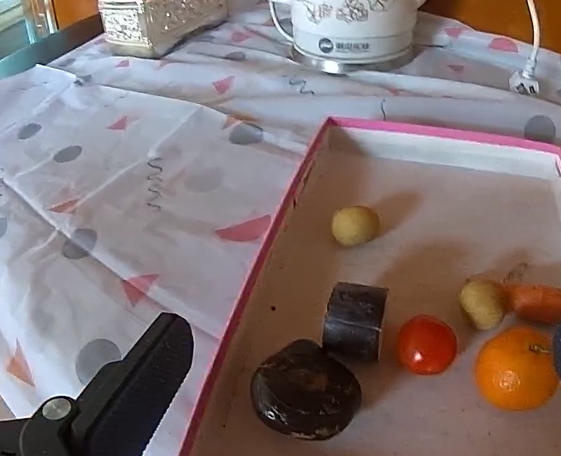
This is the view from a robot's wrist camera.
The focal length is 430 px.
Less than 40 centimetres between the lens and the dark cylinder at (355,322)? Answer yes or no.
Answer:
Yes.
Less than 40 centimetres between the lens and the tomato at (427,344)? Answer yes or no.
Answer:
Yes.
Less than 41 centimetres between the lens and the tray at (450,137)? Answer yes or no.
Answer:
Yes.
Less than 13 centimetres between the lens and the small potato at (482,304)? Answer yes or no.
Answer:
No.
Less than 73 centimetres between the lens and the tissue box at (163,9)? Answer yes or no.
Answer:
Yes.
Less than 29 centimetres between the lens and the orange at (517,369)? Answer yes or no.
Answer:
Yes.
